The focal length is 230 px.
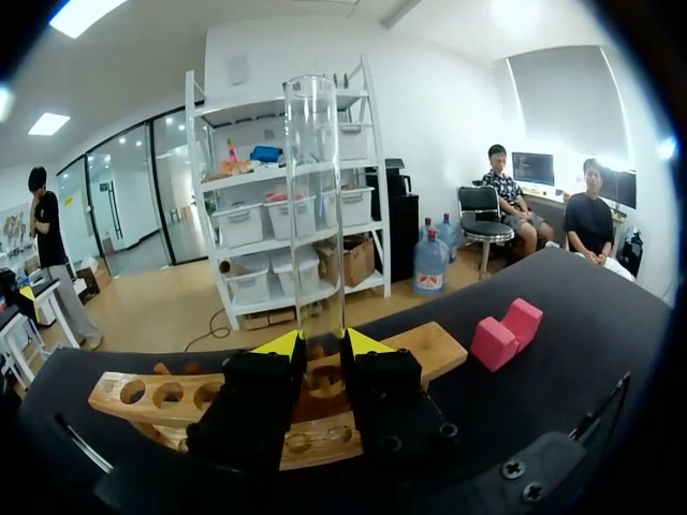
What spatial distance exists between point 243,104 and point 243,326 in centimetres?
147.2

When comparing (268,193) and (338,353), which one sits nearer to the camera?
(338,353)

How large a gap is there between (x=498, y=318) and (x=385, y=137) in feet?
6.115

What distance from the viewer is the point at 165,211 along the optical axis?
8.728 ft

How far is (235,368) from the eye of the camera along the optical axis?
68mm

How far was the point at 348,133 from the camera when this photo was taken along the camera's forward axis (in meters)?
1.231

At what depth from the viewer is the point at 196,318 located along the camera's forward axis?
159.0 cm

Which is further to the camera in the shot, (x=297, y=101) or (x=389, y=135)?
(x=389, y=135)

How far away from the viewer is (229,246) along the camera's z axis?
1263 mm

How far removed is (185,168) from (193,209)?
0.609 metres

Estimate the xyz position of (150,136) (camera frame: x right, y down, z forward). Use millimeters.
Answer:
(-2577, -1632, 2196)

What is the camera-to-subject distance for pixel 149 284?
2246 millimetres

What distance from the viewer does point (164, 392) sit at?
3.18 inches

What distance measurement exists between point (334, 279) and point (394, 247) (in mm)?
1693

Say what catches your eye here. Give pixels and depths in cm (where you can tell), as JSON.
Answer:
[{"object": "wooden tube rack", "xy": [139, 397]}, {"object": "clear glass test tube", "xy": [315, 204]}, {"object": "pink block", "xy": [505, 333], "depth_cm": 15.4}]

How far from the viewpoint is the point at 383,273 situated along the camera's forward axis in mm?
1609

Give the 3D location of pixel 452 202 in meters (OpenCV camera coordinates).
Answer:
(1.262, -0.490, 2.061)

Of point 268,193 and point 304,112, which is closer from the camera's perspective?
point 304,112
